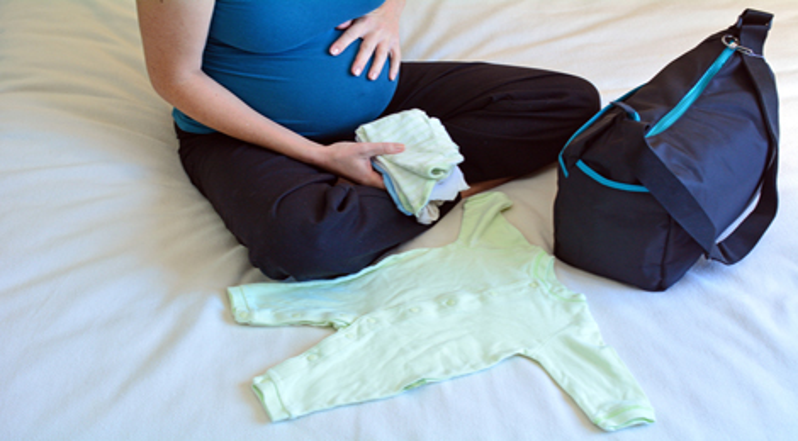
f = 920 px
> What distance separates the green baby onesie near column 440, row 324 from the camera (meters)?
1.15 metres
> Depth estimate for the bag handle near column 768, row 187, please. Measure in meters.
1.22 metres
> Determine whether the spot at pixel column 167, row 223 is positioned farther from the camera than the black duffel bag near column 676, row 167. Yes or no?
Yes
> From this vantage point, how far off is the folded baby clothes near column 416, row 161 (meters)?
1.25 metres
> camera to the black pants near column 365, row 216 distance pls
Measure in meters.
1.23 metres
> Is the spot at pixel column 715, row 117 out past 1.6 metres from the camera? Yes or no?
No
